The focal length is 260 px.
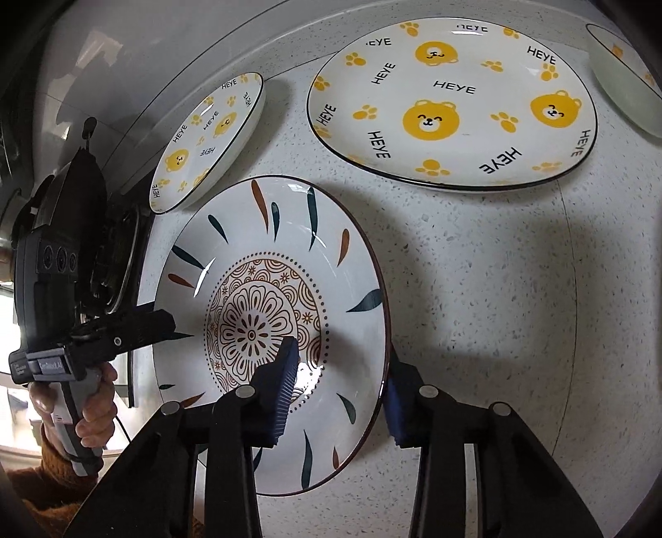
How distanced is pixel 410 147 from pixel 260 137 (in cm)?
16.3

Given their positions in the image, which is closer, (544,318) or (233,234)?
(544,318)

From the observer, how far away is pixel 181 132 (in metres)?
0.272

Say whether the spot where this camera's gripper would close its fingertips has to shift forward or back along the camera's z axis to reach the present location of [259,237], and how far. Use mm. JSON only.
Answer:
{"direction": "forward", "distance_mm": 35}

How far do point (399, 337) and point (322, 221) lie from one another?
75 millimetres

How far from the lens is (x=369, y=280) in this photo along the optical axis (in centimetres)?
11.2

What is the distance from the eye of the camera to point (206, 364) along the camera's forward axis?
16.9 cm

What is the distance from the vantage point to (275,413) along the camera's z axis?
7.4cm

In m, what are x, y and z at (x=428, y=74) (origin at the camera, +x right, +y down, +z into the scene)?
(0.076, -0.165, 0.147)

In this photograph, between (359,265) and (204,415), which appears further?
(359,265)

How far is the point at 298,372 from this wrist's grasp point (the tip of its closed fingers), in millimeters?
26

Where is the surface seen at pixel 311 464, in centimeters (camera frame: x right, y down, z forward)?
(-1.1, 9.4, 10.5)

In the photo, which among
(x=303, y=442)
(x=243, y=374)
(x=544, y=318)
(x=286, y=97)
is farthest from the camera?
(x=286, y=97)

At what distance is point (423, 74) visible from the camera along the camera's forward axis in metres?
0.149

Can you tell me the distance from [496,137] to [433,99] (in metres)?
0.056

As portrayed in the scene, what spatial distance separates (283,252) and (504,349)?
138 millimetres

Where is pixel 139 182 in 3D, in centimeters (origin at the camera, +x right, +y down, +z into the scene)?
(-37.2, -18.5, 36.2)

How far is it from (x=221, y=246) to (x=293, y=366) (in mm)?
114

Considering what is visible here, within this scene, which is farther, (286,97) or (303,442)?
(286,97)

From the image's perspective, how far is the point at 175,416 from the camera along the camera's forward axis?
0.204ft

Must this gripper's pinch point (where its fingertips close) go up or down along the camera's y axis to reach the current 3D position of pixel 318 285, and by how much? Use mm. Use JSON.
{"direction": "up", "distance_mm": 33}

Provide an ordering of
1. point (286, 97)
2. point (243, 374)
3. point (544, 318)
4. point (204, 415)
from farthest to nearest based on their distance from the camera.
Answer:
1. point (286, 97)
2. point (243, 374)
3. point (544, 318)
4. point (204, 415)

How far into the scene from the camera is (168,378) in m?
0.162

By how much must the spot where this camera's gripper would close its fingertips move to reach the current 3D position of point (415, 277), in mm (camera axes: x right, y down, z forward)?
(44, -38, 7)

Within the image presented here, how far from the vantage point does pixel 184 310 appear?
0.181 metres

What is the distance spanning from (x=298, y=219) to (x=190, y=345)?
130 mm

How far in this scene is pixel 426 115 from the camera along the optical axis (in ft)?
0.460
